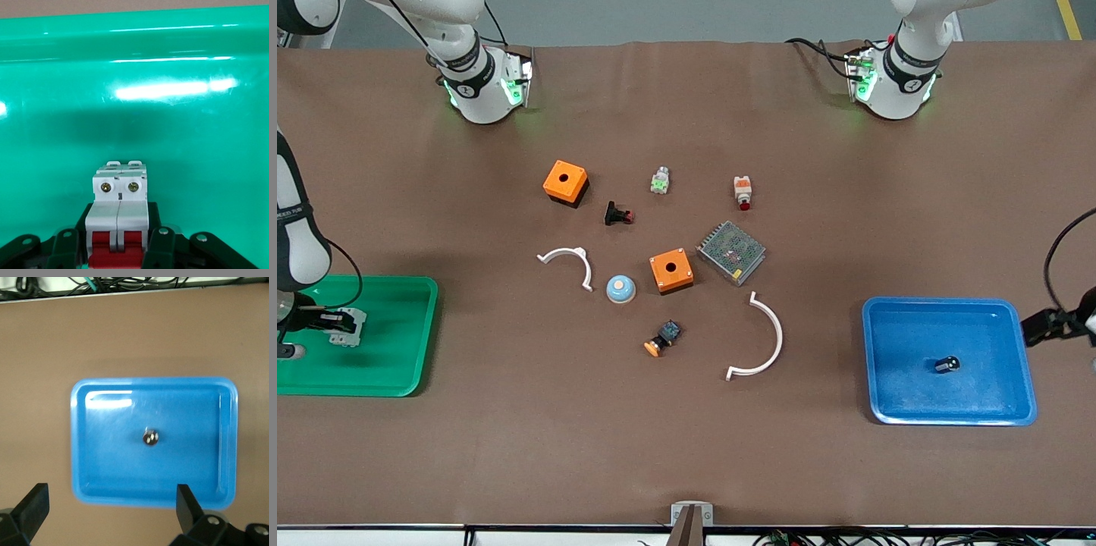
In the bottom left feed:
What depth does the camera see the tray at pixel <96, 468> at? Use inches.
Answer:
18.8 inches
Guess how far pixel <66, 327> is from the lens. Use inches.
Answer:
18.5 inches
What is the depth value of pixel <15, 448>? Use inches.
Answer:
19.1 inches
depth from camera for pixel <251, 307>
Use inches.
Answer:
17.6 inches
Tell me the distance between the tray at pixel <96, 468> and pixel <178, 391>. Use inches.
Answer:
9.6 inches
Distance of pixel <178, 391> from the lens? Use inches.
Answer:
18.1 inches
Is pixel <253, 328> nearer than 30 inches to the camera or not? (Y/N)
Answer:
Y
